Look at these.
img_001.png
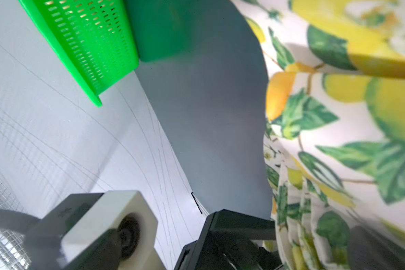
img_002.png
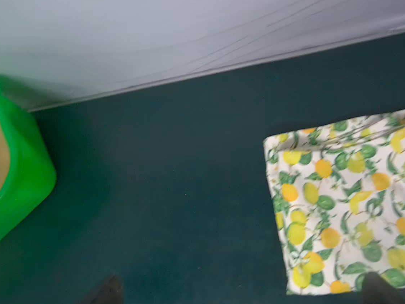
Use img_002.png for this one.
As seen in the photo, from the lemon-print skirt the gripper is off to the left.
